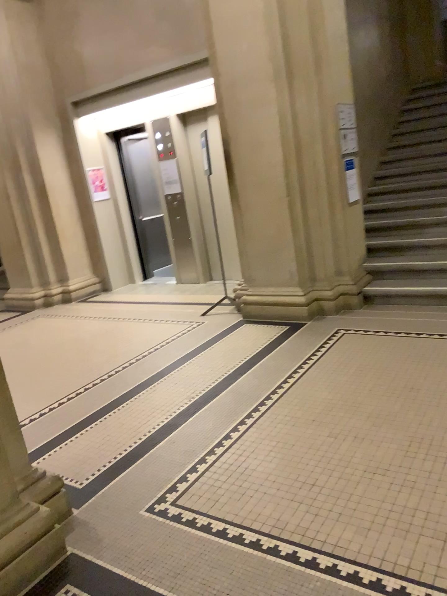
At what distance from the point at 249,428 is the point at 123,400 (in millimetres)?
1048

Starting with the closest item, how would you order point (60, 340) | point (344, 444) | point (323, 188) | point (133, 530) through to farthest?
point (133, 530), point (344, 444), point (323, 188), point (60, 340)

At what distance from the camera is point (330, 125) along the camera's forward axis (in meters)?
4.36

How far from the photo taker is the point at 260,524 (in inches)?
79.8

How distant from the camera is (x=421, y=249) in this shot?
16.1ft

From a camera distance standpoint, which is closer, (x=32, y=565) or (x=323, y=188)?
(x=32, y=565)

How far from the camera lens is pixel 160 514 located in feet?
7.14

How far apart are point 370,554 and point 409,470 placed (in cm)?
54

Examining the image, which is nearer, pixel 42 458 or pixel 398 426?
pixel 398 426

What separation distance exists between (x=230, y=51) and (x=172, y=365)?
2.72m

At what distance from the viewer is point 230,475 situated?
7.82 feet

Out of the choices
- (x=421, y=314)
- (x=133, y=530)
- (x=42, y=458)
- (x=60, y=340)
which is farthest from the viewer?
(x=60, y=340)

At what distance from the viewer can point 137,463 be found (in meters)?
2.60

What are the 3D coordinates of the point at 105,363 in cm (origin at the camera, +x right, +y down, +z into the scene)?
(-100, 61, 419)

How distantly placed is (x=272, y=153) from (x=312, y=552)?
3.27 m

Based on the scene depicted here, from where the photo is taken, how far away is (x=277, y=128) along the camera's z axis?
13.9 feet

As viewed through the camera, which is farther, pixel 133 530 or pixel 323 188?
pixel 323 188

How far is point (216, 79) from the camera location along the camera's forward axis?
4.54 metres

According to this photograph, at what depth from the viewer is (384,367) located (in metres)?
3.27

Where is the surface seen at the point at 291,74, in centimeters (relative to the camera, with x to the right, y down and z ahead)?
(59, -185, 423)

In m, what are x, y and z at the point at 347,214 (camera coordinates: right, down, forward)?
(1.16, -0.72, 4.62)

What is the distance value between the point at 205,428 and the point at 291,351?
1.16 m

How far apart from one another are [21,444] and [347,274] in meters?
3.42
